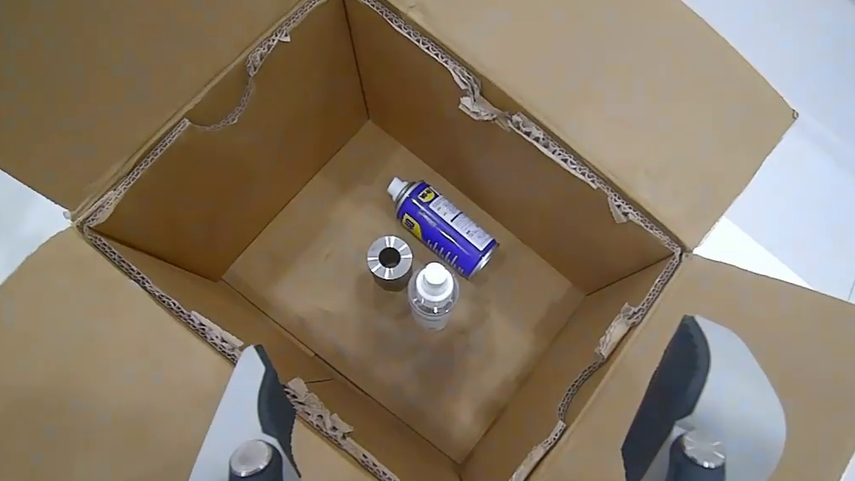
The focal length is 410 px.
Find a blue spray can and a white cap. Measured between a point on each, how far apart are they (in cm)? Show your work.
Blue spray can: at (444, 224), depth ≈ 36.1 cm
White cap: at (434, 295), depth ≈ 28.2 cm
Difference in the image plane ≈ 6.4 cm
Depth difference = 36.1 - 28.2 = 7.9 cm
Total distance = √(difference in the image plane² + depth difference²) = √(6.4² + 7.9²) = 10.2 cm
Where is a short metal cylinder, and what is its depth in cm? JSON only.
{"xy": [389, 262], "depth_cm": 36.1}
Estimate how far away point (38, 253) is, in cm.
21.1
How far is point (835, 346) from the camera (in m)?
0.205
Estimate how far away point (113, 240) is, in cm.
24.9
